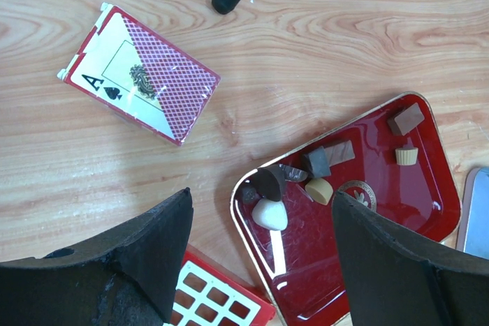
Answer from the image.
Would getting the tray near (410, 193) to the playing card involve moving it closer to the camera or farther from the camera?
[a] closer
[b] farther
Answer:
[a] closer
In this wrist photo, which way must the tray near (410, 193) be shifted sideways to sit at the horizontal centre?
[a] left
[b] right
Answer:
[a] left
In the photo, does the tray near (410, 193) lie right or left of the playing card?
[a] left
[b] right
Answer:
[b] right
